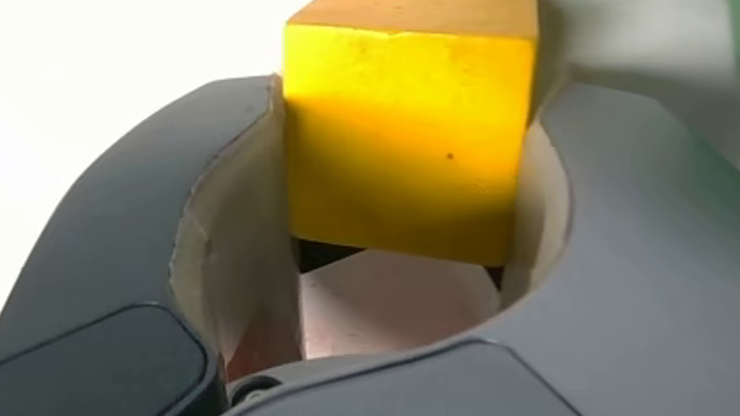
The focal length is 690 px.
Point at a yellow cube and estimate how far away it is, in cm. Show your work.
Position in the image: (408, 77)
Endpoints: (286, 102), (524, 128)
Span in pixels = sqrt((524 - 286)^2 + (128 - 102)^2) = 239 px
Actual span ≈ 3.8 cm
Depth = focal length * actual span / span in pixels = 690 * 3.8 / 239 = 11.0 cm
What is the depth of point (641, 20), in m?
0.133
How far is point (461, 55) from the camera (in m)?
0.102
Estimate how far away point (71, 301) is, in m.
0.077
